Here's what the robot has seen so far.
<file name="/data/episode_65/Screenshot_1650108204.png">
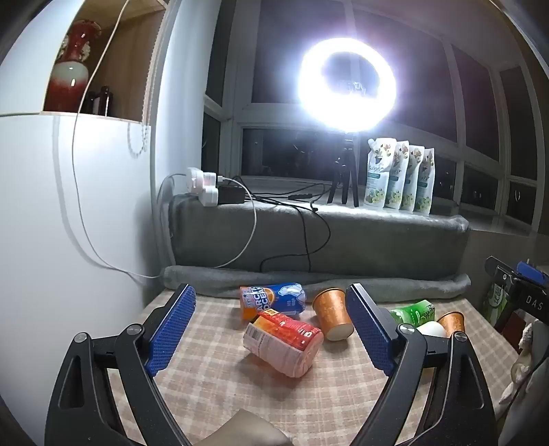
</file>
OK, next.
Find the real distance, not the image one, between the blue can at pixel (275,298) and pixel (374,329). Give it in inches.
12.3
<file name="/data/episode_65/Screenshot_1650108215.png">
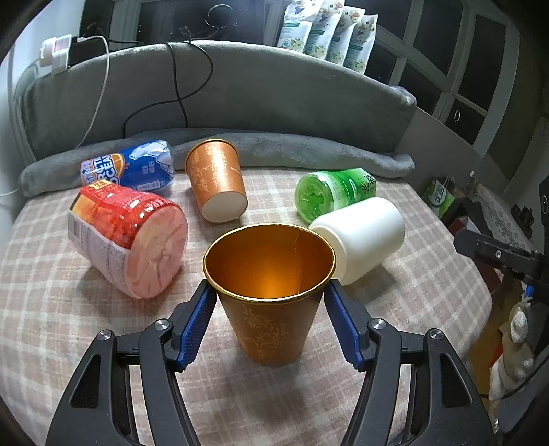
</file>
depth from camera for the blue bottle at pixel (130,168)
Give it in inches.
7.9
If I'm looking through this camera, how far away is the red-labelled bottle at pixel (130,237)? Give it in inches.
4.4
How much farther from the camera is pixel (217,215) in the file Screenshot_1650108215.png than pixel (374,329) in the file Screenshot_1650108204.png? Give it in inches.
5.9
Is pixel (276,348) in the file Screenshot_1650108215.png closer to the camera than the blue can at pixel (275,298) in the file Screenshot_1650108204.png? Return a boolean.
true
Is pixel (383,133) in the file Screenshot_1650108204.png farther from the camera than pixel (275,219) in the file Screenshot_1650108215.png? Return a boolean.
true
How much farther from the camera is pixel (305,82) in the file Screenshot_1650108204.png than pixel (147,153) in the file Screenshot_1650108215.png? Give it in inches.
8.5
